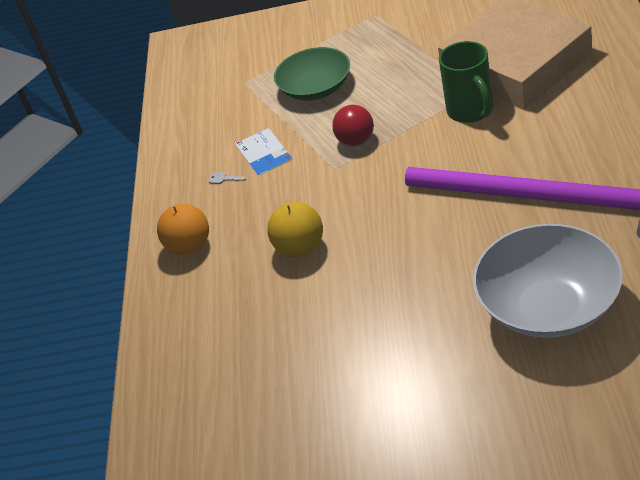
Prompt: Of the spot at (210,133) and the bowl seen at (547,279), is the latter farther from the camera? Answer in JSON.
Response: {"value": false}

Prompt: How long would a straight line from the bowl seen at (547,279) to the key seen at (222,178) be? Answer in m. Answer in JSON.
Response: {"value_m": 0.48}

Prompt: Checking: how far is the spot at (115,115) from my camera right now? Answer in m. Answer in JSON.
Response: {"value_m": 3.04}

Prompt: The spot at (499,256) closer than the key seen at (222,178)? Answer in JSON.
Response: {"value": true}

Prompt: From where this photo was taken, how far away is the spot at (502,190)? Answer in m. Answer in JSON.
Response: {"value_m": 1.34}

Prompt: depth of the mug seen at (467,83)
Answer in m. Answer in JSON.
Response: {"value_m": 1.42}

